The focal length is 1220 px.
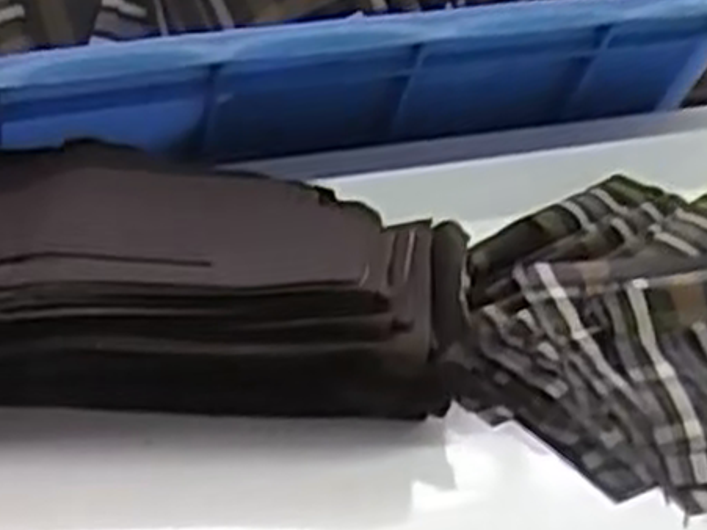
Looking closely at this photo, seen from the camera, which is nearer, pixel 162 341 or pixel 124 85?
pixel 162 341

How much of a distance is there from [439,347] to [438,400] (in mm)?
22

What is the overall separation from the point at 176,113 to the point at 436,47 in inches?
5.61

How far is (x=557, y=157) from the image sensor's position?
2.269ft

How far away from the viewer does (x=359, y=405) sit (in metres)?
0.479

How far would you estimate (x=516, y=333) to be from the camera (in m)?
0.512

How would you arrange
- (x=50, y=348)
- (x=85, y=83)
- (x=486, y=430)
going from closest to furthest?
1. (x=50, y=348)
2. (x=486, y=430)
3. (x=85, y=83)

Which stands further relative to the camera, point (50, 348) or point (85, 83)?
point (85, 83)

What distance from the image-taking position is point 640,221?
597 mm

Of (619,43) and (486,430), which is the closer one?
(486,430)

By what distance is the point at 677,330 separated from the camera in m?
0.503

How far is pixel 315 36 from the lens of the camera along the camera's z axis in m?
0.638

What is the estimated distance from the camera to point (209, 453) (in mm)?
474

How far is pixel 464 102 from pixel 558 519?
312 millimetres

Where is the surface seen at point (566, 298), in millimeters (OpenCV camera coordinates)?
(90, 15, 525)

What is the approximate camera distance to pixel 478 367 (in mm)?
497

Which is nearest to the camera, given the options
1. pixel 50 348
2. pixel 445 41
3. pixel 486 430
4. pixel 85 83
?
pixel 50 348

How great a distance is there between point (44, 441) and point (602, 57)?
399mm

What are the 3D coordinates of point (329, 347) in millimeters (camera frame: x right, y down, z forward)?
(-9, 31, 456)

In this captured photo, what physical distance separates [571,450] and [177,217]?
0.197 m

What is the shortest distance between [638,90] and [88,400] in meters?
0.412

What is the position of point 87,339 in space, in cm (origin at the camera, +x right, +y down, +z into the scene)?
(-9.8, 2.7, 44.4)

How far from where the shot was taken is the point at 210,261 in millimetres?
499
